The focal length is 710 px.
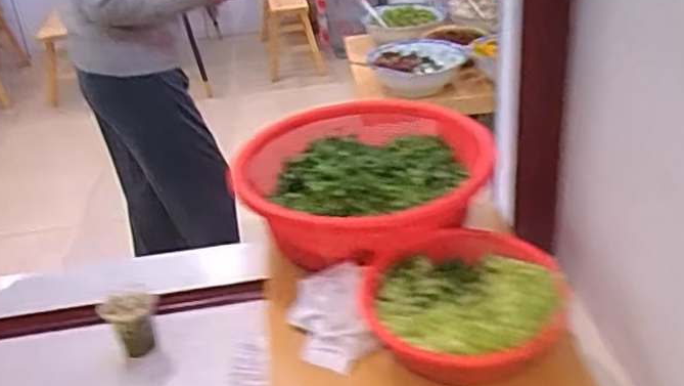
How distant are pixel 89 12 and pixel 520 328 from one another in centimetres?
104.3

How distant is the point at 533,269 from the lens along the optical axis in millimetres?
728

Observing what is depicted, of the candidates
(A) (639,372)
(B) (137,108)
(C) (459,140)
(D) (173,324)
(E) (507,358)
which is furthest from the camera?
(B) (137,108)

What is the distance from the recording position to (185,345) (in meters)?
0.807

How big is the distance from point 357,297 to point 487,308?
13.4 cm

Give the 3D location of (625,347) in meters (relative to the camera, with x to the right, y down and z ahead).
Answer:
(0.307, 0.167, 0.769)

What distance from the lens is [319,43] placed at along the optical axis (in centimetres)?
290.6

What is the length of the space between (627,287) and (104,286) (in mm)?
643

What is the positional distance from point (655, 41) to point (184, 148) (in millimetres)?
1076

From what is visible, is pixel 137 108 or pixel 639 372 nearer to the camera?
pixel 639 372

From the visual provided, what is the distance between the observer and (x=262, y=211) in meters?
0.773

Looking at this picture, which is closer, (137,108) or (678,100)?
(678,100)

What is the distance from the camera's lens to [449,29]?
1761mm

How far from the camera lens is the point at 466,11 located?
1.856 meters

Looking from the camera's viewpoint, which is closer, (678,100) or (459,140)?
(678,100)

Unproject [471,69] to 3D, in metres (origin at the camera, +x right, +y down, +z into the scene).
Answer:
(0.296, -0.282, 1.611)

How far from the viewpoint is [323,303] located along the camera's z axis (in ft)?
2.480

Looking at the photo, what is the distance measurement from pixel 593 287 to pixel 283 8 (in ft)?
6.772

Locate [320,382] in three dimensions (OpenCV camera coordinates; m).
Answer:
(-0.021, 0.188, 0.714)

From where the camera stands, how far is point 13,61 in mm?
2520

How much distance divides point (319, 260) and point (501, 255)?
0.668 feet

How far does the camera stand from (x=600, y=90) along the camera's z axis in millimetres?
813

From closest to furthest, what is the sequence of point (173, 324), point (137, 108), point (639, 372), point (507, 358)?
point (507, 358), point (639, 372), point (173, 324), point (137, 108)
